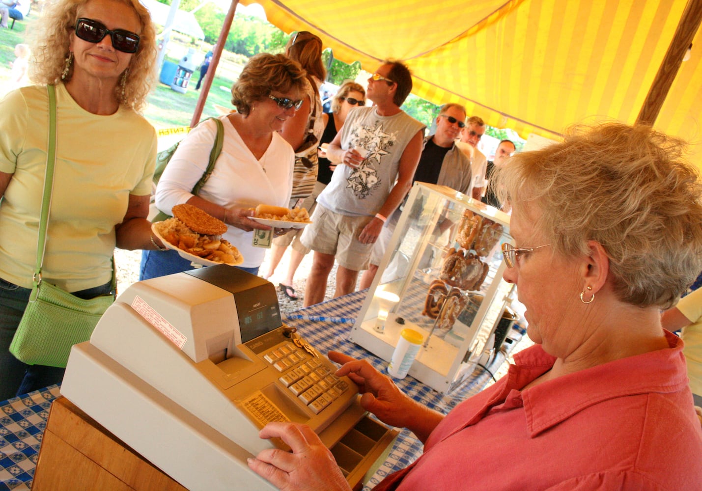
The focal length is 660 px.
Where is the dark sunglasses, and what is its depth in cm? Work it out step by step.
Position in the image: (101, 31)
Endpoints: (76, 25), (138, 45)
Apparent size = √((138 - 76)² + (45 - 25)²) = 65 px
Real size ≈ 14.7 cm
Distance = focal length · real size / apparent size = 660 · 14.7 / 65 = 149.3 cm
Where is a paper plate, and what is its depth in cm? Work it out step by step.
Position in the image: (185, 253)
Endpoints: (151, 230), (235, 265)
Apparent size = √((235 - 151)² + (265 - 230)²) = 91 px
Real size ≈ 20.2 cm
Distance = focal length · real size / apparent size = 660 · 20.2 / 91 = 146.5 cm
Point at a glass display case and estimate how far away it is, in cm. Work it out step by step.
Position in the image: (440, 286)
Endpoints: (425, 382), (455, 191)
Apparent size = √((455 - 425)² + (382 - 191)²) = 193 px
Real size ≈ 55.5 cm
Distance = focal length · real size / apparent size = 660 · 55.5 / 193 = 189.8 cm
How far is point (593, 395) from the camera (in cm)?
98.1
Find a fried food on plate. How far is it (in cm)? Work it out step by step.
Position in the image: (198, 242)
Endpoints: (153, 224), (243, 261)
Apparent size = √((243 - 153)² + (261 - 224)²) = 97 px
Real size ≈ 22.6 cm
Distance = focal length · real size / apparent size = 660 · 22.6 / 97 = 153.8 cm
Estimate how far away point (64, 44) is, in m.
1.49
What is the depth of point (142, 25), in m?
1.59
